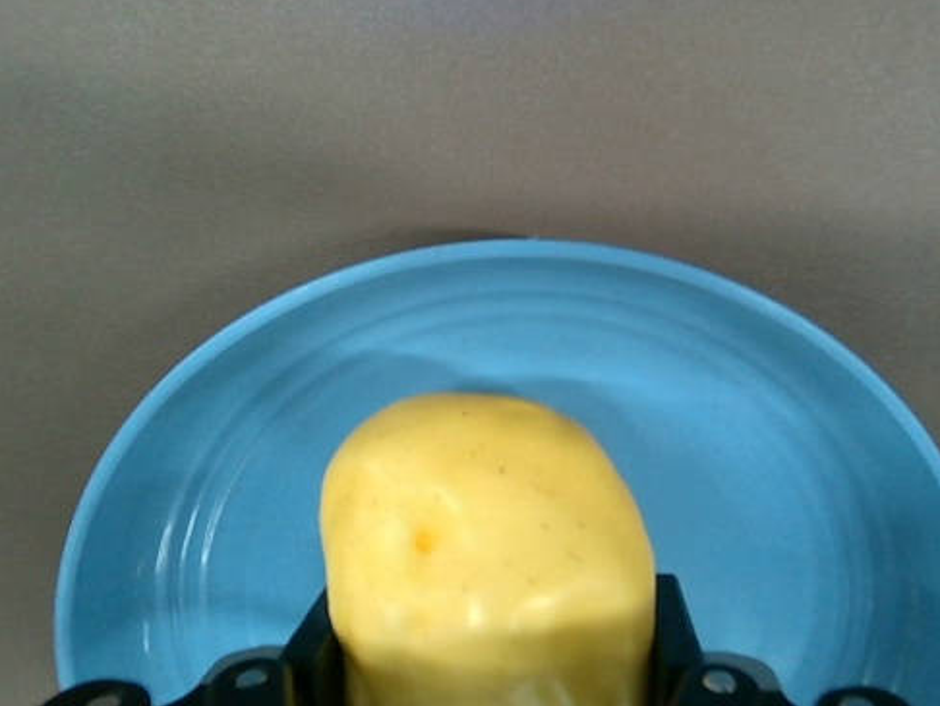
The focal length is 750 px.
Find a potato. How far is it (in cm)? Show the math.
Pixel: (488, 587)
Edge pixels: (327, 596), (652, 596)
Span in the image = 652 - 327 = 325 px
Actual span ≈ 5.7 cm
Distance = focal length · actual span / span in the image = 750 · 5.7 / 325 = 13.2 cm
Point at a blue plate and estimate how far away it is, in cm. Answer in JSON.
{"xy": [807, 453], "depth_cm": 16.2}
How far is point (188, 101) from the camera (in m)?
0.14
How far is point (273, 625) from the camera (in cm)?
17.2
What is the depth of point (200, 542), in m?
0.16
